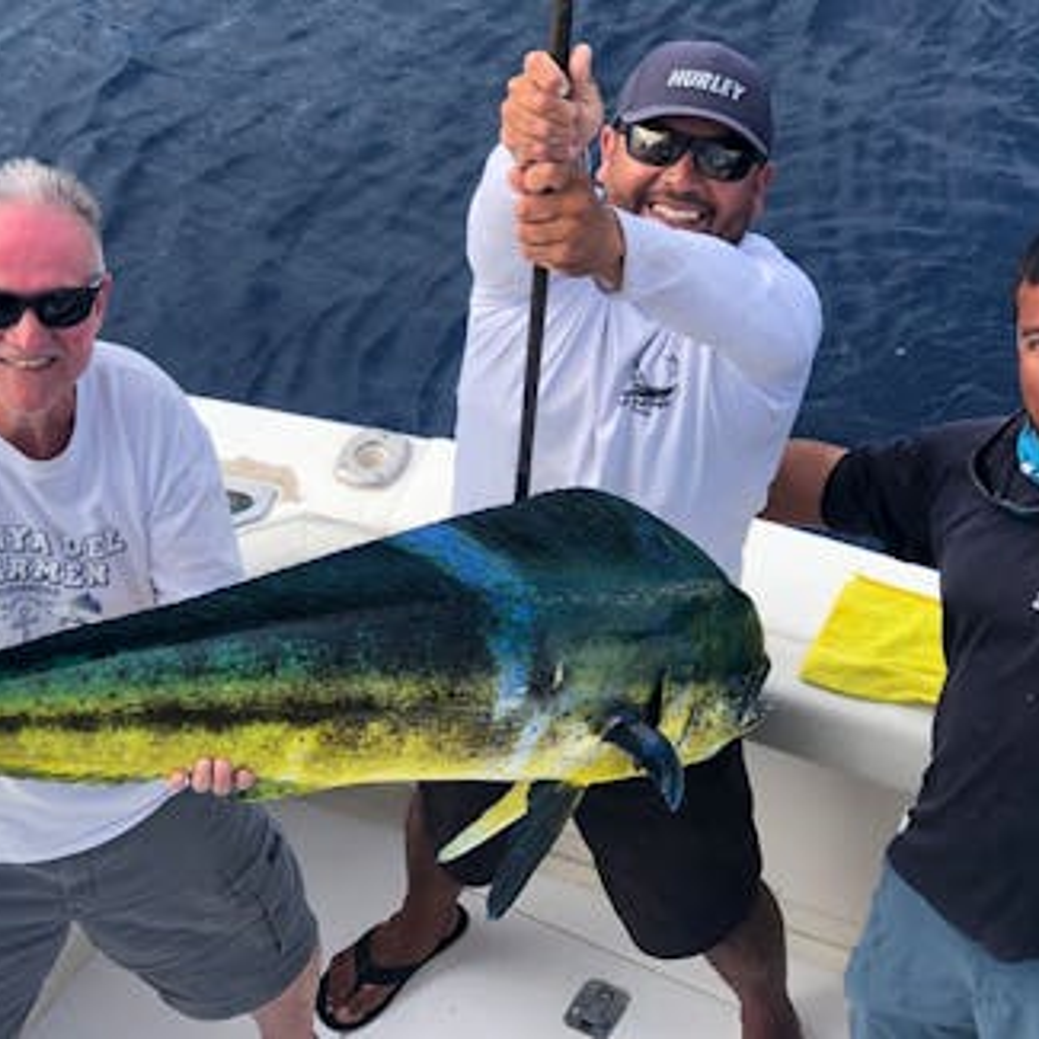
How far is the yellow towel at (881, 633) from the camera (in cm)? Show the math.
Opposite edges: (812, 637), (944, 677)
Real span ≈ 25.8 cm
Span in pixels = √((944 - 812)² + (677 - 637)²) = 138 px
Focal length ≈ 1630 px
Distance from the camera = focal length · real span / span in pixels = 1630 · 25.8 / 138 = 304.7 cm
